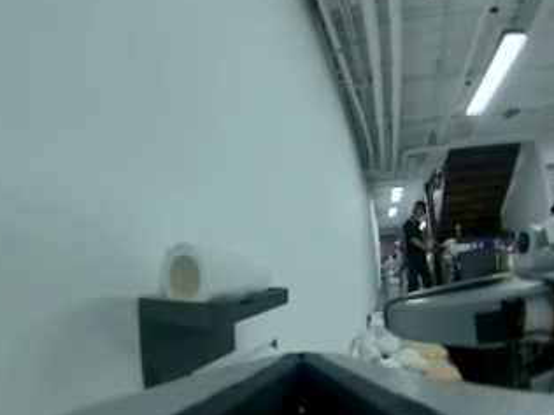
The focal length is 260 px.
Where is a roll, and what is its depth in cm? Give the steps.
Position in the image: (195, 272)
Endpoints: (215, 251), (215, 300)
Span in the image = 300 - 251 = 49 px
Actual span ≈ 4.1 cm
Distance = focal length · actual span / span in the image = 260 · 4.1 / 49 = 21.8 cm
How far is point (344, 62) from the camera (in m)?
1.555
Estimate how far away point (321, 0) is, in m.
1.080
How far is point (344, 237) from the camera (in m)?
1.509
